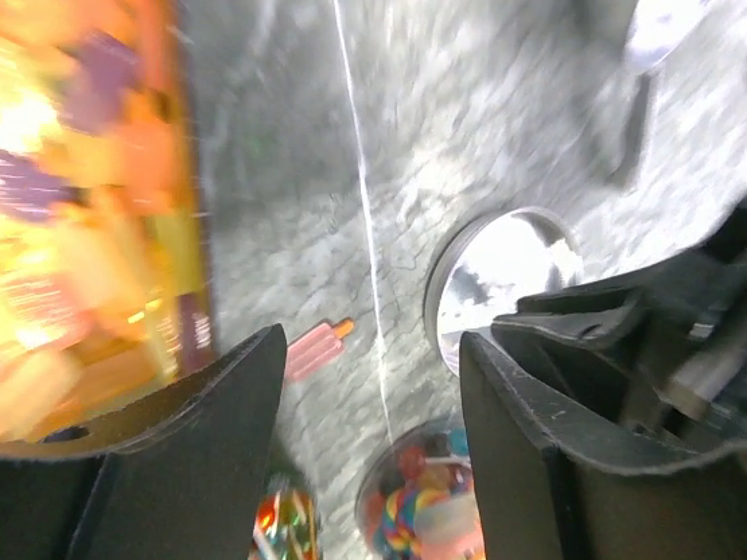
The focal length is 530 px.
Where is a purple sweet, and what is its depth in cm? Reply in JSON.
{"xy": [6, 181], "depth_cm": 14.0}
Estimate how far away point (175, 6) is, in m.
0.155
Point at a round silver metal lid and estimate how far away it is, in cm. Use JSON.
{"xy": [514, 255], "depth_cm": 25.9}
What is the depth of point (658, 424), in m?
0.143
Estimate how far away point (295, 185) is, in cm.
19.4
